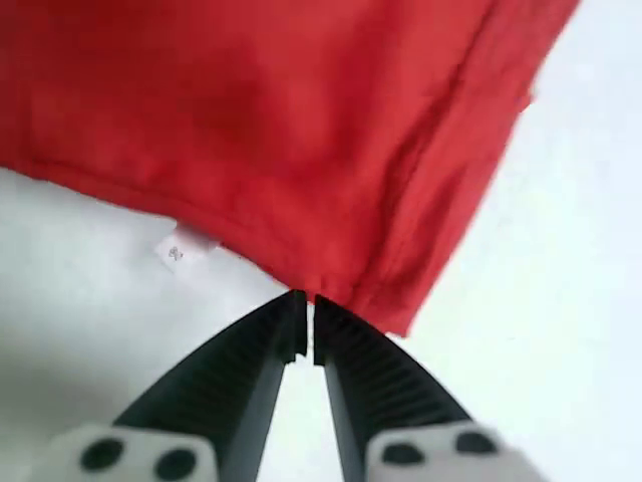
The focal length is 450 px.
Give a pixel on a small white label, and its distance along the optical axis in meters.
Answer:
(179,251), 0.174 meters

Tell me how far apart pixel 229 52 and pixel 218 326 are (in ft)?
0.34

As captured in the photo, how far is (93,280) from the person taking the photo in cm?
17.5

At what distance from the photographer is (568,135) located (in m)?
0.17

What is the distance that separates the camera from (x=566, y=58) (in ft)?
0.54

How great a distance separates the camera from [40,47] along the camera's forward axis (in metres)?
0.15

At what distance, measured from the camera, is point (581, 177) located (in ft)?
0.58

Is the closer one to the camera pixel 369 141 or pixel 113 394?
pixel 369 141

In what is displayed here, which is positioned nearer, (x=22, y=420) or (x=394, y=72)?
(x=394, y=72)

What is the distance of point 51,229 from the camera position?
169mm

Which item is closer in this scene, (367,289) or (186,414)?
(186,414)

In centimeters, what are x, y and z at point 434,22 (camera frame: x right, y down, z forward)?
(3.5, -7.5, 15.5)

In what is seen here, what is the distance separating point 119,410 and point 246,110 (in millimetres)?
133

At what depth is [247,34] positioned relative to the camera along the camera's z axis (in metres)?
0.15

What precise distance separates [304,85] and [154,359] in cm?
12.2

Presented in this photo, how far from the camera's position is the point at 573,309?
0.19 metres

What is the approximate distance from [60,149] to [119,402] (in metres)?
0.10

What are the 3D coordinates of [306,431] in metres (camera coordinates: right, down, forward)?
(-0.011, 0.082, 0.197)
